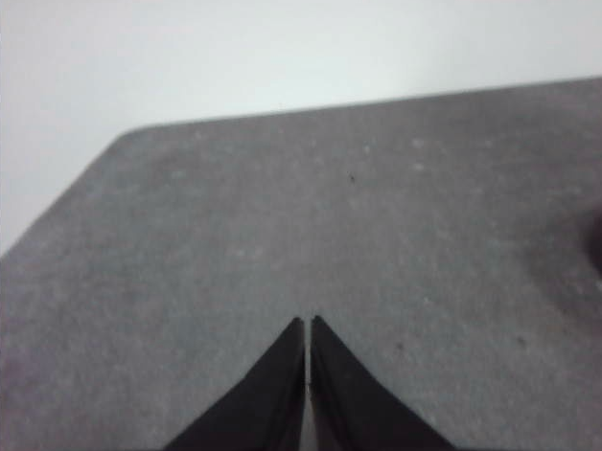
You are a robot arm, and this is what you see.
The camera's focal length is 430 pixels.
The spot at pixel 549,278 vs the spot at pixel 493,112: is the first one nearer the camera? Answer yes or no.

yes

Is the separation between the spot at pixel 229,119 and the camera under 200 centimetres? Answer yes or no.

yes

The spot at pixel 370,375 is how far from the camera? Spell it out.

nine centimetres

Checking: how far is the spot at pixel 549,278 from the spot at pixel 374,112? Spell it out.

forty-one centimetres

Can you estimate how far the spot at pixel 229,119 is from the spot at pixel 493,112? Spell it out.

forty centimetres

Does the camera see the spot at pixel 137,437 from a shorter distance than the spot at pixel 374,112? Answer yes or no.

yes

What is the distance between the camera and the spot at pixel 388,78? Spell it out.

sixty-nine centimetres

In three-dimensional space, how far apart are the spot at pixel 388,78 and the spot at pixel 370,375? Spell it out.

sixty-six centimetres

